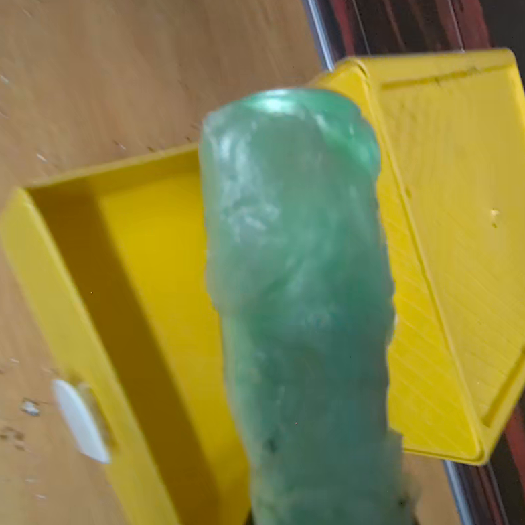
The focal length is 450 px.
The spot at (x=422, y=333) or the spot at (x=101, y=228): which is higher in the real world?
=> spot at (x=422, y=333)
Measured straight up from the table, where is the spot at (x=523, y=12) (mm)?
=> 213
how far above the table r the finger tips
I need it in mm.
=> 256
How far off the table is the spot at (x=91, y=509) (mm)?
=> 0
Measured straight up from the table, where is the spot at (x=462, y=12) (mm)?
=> 160
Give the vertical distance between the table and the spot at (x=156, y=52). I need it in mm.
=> 0
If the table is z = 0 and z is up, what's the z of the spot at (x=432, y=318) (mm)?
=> 219
